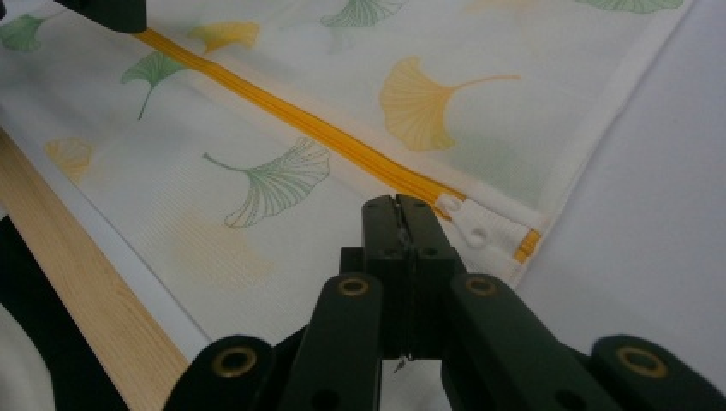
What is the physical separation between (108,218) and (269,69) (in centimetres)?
11.2

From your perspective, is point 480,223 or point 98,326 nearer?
point 480,223

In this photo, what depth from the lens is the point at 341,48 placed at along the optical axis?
0.20 meters

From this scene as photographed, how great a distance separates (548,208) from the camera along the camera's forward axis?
0.436 ft

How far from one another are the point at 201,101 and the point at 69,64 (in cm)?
12.3

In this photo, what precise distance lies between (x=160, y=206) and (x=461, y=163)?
0.453 feet

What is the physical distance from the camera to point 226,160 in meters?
0.18

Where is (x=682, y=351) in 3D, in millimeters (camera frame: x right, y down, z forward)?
(94, 43, 108)

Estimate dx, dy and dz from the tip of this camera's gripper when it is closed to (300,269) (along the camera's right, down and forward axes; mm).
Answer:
(-33, 18, 32)

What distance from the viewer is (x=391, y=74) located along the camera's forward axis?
0.18m

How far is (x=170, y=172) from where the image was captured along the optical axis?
0.600ft

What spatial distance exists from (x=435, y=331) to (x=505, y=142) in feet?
0.34

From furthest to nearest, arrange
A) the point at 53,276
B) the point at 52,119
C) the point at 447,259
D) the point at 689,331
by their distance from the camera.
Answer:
the point at 52,119 → the point at 53,276 → the point at 689,331 → the point at 447,259

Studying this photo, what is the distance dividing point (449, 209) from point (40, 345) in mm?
208

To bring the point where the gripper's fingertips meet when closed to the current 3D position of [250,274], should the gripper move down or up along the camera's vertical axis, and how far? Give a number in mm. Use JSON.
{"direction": "down", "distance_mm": 21}

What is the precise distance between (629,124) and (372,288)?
140mm

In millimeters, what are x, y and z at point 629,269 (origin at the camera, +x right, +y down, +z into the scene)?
(88, 21, 121)

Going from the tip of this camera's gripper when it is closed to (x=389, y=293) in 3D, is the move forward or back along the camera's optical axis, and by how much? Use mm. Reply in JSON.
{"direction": "back", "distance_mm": 37}

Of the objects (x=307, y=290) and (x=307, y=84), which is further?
(x=307, y=84)

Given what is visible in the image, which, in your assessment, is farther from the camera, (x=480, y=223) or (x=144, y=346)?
(x=144, y=346)

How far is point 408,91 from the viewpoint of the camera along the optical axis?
0.18 metres

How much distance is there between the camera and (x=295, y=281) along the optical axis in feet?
0.47

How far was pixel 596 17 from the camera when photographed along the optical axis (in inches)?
7.00

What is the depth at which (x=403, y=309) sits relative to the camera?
0.247 ft

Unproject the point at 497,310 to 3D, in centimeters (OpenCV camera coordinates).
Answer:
(2.3, 1.8, 6.2)

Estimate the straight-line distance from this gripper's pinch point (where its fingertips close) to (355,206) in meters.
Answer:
0.04

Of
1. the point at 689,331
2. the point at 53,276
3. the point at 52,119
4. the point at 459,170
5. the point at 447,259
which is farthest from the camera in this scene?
the point at 52,119
